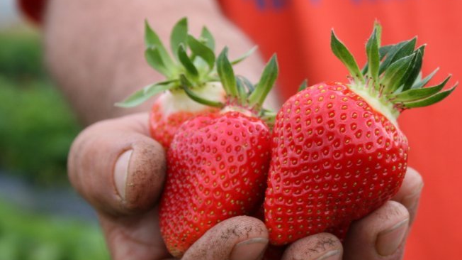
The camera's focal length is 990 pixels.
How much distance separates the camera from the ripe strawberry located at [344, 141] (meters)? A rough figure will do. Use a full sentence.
Relative to the camera, the ripe strawberry located at [344, 141] sits at a depth of 0.27 meters.
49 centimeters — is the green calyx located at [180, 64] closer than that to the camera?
Yes
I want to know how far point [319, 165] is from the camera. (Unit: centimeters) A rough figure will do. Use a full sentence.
The range from the camera to point [319, 165] is 28 centimeters.
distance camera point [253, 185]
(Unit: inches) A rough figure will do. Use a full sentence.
The range from the camera to point [253, 185] is 11 inches.
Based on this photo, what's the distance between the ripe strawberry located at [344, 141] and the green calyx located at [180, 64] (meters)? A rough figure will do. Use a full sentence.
Taking depth into account, the ripe strawberry located at [344, 141] and the green calyx located at [180, 64] are 0.06 meters apart.
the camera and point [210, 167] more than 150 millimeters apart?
Yes
